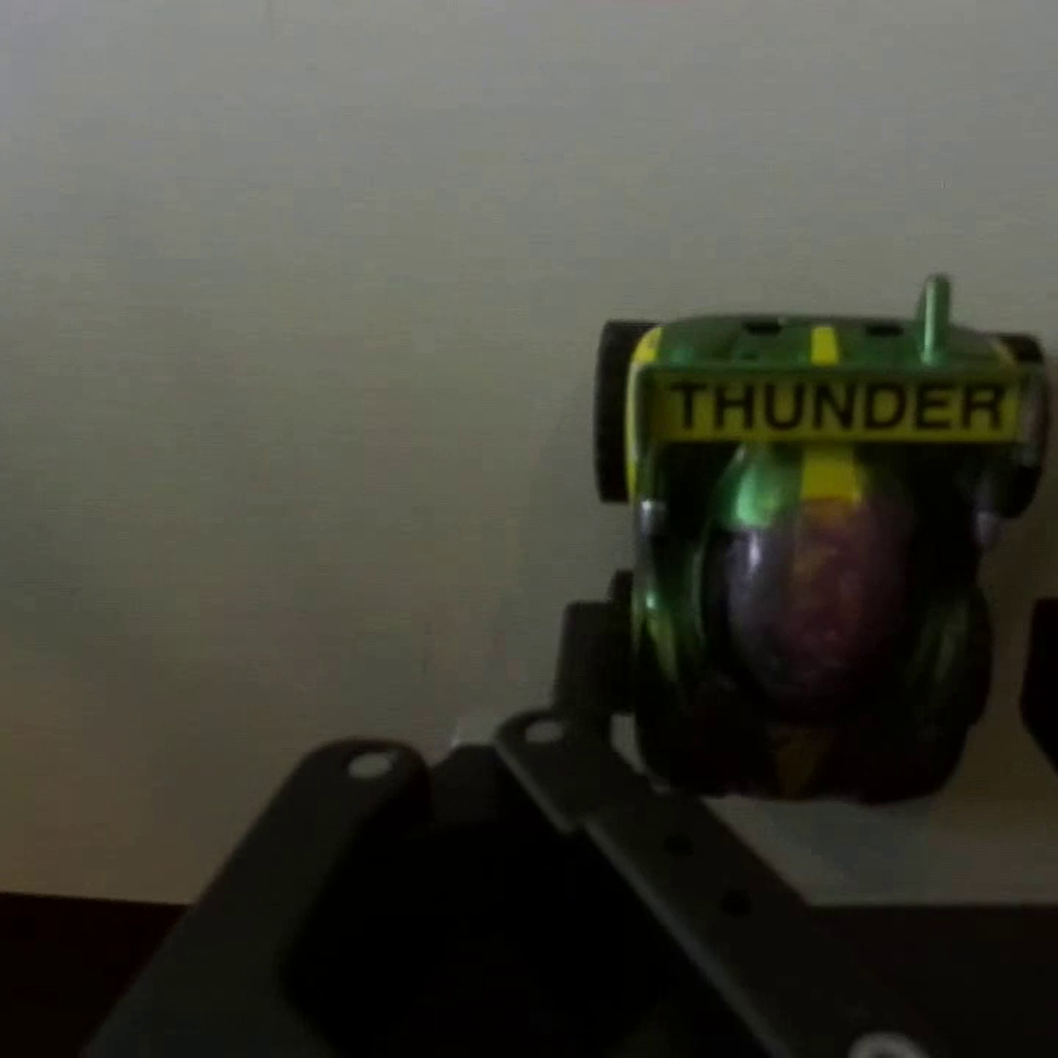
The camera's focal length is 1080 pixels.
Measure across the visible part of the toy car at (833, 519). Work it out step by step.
Actual span ≈ 6.8 cm
Opposite edges: (806, 314), (870, 799)
Span in pixels = √((870 - 806)² + (799 - 314)²) = 489 px
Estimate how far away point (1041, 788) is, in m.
0.19
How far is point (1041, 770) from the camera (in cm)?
18.8
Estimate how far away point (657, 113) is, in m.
0.17
